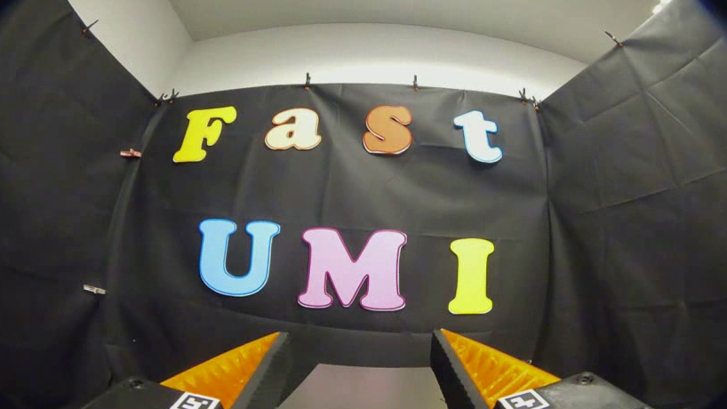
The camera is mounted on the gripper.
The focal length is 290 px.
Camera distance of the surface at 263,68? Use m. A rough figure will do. 1.8 m
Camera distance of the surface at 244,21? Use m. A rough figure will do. 1.9 m
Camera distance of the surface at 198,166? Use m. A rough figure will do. 1.1 m
